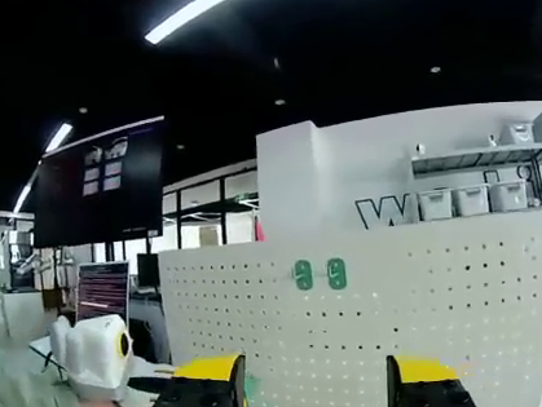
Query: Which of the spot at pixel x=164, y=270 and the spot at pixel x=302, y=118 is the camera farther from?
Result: spot at pixel x=302, y=118
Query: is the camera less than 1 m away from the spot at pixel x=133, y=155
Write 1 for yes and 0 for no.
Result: 1
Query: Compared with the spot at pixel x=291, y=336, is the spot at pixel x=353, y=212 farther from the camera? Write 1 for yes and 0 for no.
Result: 1
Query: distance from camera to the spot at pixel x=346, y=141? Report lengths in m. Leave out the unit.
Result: 2.994
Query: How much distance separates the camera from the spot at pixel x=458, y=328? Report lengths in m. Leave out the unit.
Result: 0.269
